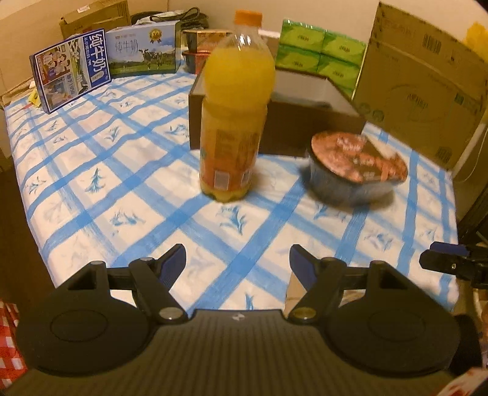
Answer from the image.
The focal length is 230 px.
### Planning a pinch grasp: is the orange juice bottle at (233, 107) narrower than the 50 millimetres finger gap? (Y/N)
N.

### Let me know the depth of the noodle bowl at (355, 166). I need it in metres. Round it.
0.32 metres.

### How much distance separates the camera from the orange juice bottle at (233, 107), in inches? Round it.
10 inches.

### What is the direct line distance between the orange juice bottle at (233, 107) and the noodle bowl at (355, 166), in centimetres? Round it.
21 centimetres.

